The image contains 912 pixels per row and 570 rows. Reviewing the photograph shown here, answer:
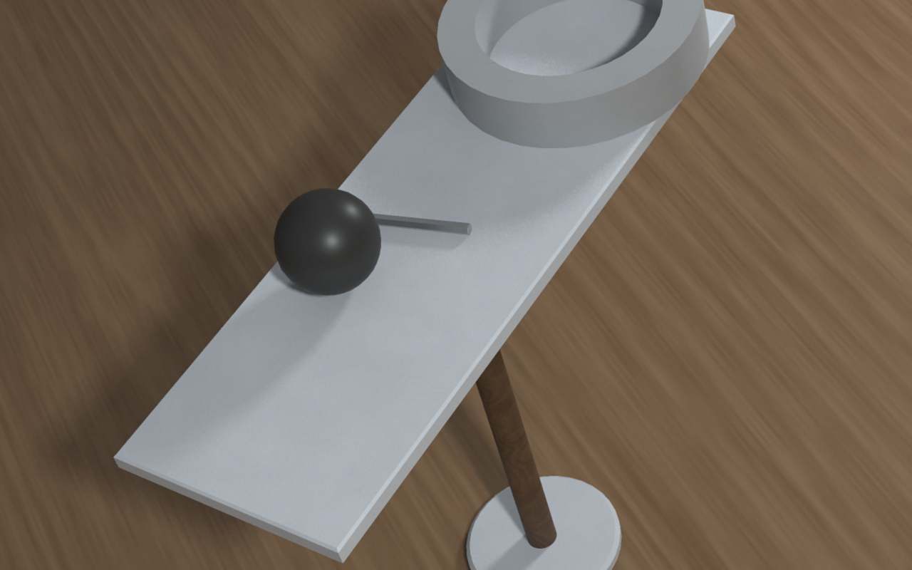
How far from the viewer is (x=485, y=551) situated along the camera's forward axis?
0.904 meters

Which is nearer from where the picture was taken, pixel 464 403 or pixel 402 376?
pixel 402 376

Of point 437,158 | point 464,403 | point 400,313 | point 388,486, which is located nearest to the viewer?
point 388,486

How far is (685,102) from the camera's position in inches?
42.97

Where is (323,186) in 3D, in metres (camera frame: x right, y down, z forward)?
(-0.075, -0.055, 1.110)

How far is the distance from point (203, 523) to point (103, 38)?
16.08 inches

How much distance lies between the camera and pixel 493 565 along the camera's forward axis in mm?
897

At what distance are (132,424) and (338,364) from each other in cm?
32.8

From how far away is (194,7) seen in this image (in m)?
1.251

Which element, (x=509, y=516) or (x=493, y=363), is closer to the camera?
(x=493, y=363)

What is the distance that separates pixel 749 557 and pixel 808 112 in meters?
0.289

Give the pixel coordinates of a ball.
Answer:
(327,241)

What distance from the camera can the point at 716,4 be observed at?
3.747 ft

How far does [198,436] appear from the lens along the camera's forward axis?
2.320ft

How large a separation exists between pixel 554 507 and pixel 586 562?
36 millimetres

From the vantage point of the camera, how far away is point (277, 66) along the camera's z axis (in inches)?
46.92

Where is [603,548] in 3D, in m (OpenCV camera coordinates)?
(0.066, 0.119, 0.890)

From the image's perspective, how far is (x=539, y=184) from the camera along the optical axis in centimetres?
75.7
